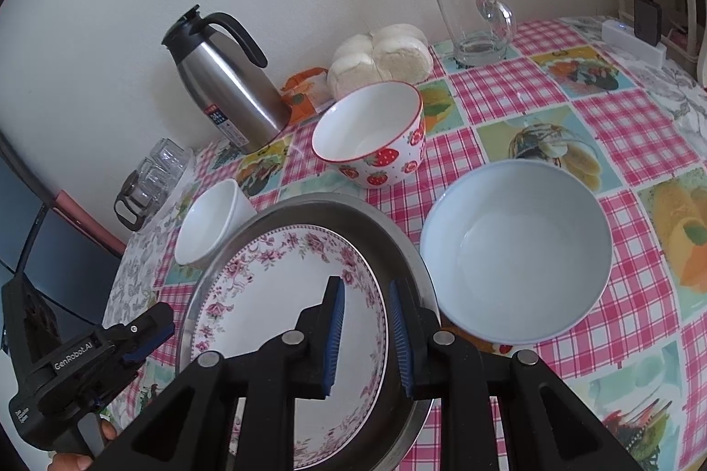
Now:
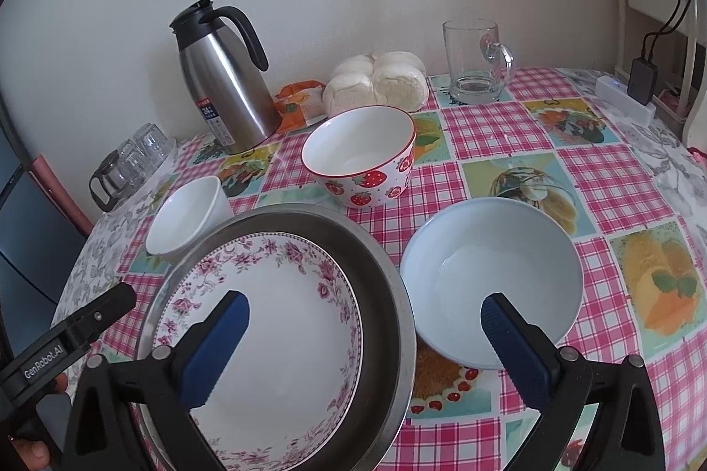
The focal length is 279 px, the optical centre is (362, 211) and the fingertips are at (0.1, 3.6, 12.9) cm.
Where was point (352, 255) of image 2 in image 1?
[370, 238]
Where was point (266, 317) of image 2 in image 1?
[296, 311]
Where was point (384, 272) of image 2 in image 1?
[403, 252]
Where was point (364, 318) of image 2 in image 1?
[387, 301]
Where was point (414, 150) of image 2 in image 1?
[424, 121]
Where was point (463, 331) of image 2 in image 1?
[491, 306]
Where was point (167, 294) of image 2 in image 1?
[199, 301]
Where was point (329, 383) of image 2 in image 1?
[360, 371]
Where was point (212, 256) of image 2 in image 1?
[238, 257]
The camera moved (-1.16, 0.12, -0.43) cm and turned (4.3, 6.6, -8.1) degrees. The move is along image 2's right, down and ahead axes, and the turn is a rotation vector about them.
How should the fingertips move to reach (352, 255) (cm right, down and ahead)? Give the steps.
In image 1: (370, 238)
Lens distortion: small
Without the rotation = (370, 238) rotated by (-4.3, -6.6, 8.1) degrees = (332, 258)
Parallax in x = 332 − 352 = -20 px
Pixels from centre = 332 − 362 = -30 px
Depth = (focal length × move right − pixels from centre × move ahead) ÷ parallax = (279 × (-1.16) − (-30) × (-0.43)) ÷ (-20) = (-323.64 − 12.9) ÷ (-20) = -336.54 ÷ (-20) = 16.8 cm
Right of the camera = (x − centre x) × depth ÷ focal length = (352 − 362) × 16.8 ÷ 279 = -0.6 cm
Down from the camera = (y − centre y) × depth ÷ focal length = (255 − 211) × 16.8 ÷ 279 = 2.6 cm
From the fingertips = (right, down, depth) − fingertips = (-0.6, 2.6, 16.8) − (0.1, 3.6, 12.9) = (-0.7, -1.0, 3.9) cm
Between the fingers? no
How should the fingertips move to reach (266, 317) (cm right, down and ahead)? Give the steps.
In image 1: (296, 311)
Lens distortion: too large to triangulate
Depth ≈ 19.4 cm
Right of the camera ≈ -7.4 cm
Down from the camera ≈ 8.1 cm
From the fingertips = (right, down, depth) − fingertips = (-7.4, 8.1, 19.4) − (0.1, 3.6, 12.9) = (-7.5, 4.5, 6.5) cm
Between the fingers? no
